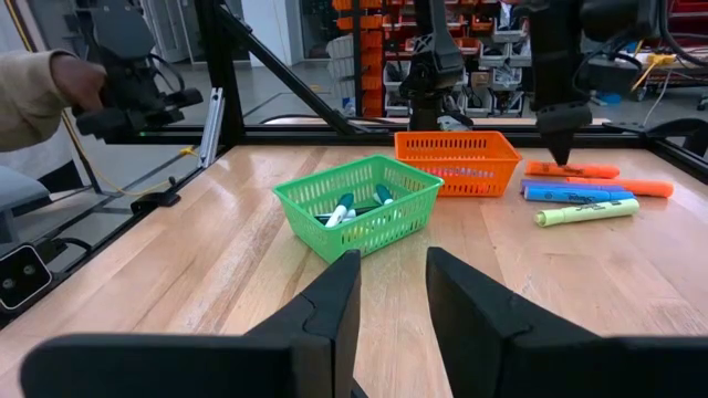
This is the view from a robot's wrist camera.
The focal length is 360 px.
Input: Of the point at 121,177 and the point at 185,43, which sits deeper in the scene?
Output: The point at 185,43.
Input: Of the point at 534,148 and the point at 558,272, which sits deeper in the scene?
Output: The point at 534,148.
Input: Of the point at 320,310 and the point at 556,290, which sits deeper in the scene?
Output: The point at 556,290.
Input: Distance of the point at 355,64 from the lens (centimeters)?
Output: About 246.2 cm.
